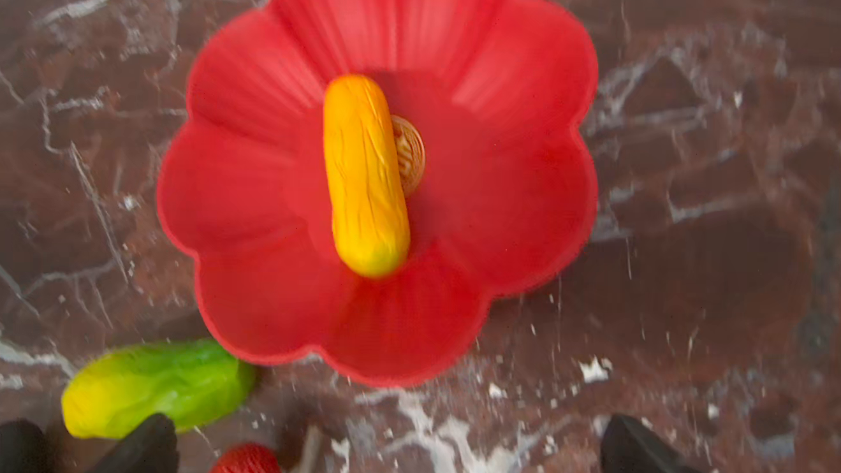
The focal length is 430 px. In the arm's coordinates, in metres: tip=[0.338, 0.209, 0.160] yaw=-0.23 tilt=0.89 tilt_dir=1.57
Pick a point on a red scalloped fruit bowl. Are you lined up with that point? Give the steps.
Red scalloped fruit bowl: at (479, 59)
Where the gripper would land if lowered straight down: (457, 401)
Offset right in the picture ≈ 0.029 m
Offset up in the picture ≈ 0.186 m
Picture right, in the arm's axes = (cos(yaw), sin(yaw)) = (cos(-0.23), sin(-0.23)) = (0.974, -0.228)
Picture up, in the arm's axes = (-sin(yaw), cos(yaw)) = (0.228, 0.974)
Move = offset right * picture right + offset up * picture up = 0.029 * (0.974, -0.228) + 0.186 * (0.228, 0.974) = (0.071, 0.175) m
Target = tip + move = (0.338, 0.209) + (0.071, 0.175) = (0.409, 0.384) m
Distance to move = sqrt(0.071^2 + 0.175^2) = 0.189 m
Lined up (within 0.02 m)? 0.189 >= 0.02, so no
